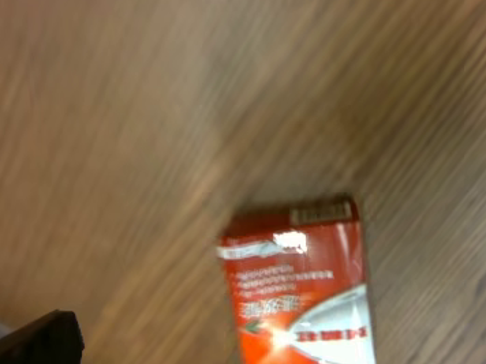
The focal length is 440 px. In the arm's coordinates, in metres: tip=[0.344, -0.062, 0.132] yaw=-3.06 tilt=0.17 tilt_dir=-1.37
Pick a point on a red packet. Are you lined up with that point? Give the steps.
Red packet: at (291, 251)
Where the gripper would land: (292, 165)
Error right in the image: about 0.000 m
Error up in the image: about -0.036 m
Image right, in the arm's axes = (cos(yaw), sin(yaw)) = (cos(-3.06), sin(-3.06)) = (-0.997, -0.082)
Image up, in the arm's axes = (-sin(yaw), cos(yaw)) = (0.082, -0.997)
Move = error right * image right + error up * image up = 0.000 * (-0.997, -0.082) + (-0.036) * (0.082, -0.997) = (-0.003, 0.036) m
Goal = tip + move = (0.344, -0.062) + (-0.003, 0.036) = (0.341, -0.026) m
Length of the move = sqrt((-0.003)^2 + 0.036^2) = 0.036 m
Lined up (within 0.02 m)? 0.036 >= 0.02, so no
